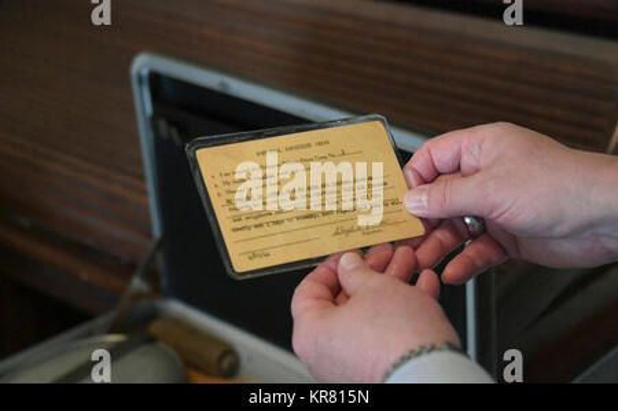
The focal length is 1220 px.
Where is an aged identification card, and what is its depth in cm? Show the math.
Pixel: (302, 193)
Opposite edges: (203, 201), (404, 184)
Span in pixels = sqrt((404 - 203)^2 + (201 - 184)^2) = 202 px
Real span: about 12.3 cm
Distance from the camera = focal length * real span / span in pixels = 1220 * 12.3 / 202 = 74.3 cm
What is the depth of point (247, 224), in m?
0.73
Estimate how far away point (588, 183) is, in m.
0.77
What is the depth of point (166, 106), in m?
1.04
